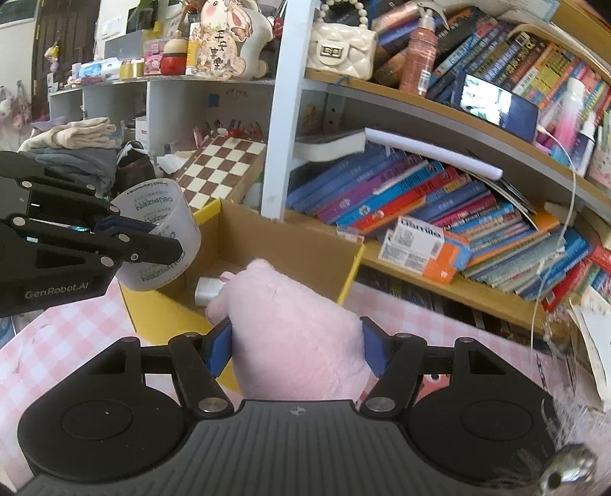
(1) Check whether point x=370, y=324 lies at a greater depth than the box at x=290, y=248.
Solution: No.
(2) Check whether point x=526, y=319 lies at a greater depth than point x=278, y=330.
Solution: Yes.
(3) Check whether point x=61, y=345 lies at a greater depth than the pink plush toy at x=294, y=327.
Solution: Yes.
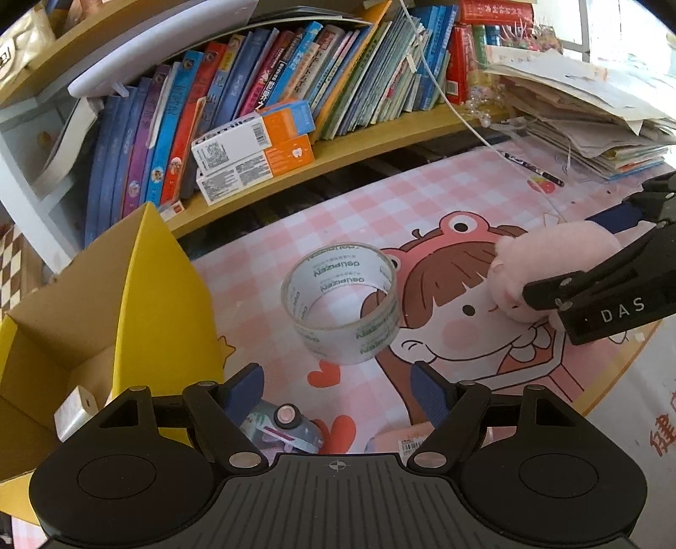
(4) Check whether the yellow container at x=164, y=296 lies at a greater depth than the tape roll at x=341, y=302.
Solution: No.
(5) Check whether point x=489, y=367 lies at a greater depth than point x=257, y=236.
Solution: No.
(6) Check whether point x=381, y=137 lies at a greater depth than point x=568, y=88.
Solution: Yes.
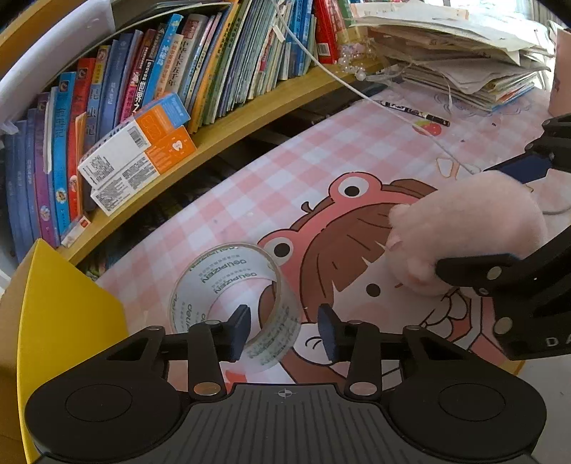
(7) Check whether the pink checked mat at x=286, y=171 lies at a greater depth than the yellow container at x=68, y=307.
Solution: Yes.
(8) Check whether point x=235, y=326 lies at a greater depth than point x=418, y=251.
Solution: No.
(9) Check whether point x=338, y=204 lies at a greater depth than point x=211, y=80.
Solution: No.
